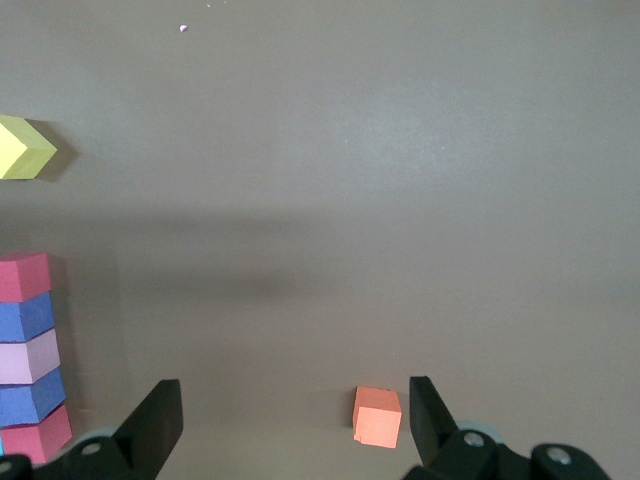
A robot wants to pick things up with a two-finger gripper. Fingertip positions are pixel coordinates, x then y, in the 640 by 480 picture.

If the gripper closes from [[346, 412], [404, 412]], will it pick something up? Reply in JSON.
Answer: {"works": true}

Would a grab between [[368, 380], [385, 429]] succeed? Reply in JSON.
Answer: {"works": false, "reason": "finger_hits_object"}

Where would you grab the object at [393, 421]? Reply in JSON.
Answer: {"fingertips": [[351, 428], [403, 403]]}

